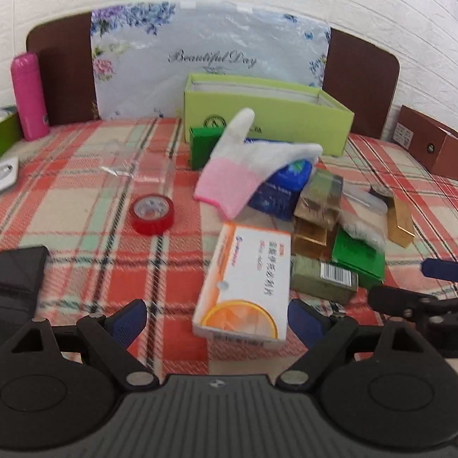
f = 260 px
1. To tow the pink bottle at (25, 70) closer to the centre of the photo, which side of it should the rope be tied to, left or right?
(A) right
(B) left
A
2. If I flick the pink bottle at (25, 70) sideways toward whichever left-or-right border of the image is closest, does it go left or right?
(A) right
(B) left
B
